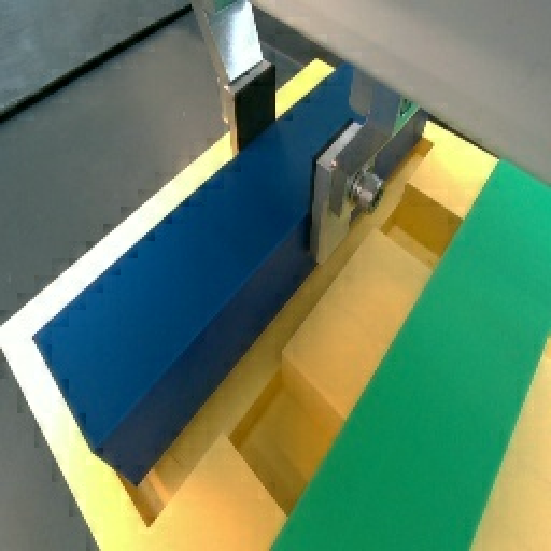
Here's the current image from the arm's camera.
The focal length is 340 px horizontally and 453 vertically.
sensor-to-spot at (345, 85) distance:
6.9 inches
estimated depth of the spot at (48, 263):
9.1 inches
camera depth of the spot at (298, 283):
6.2 inches
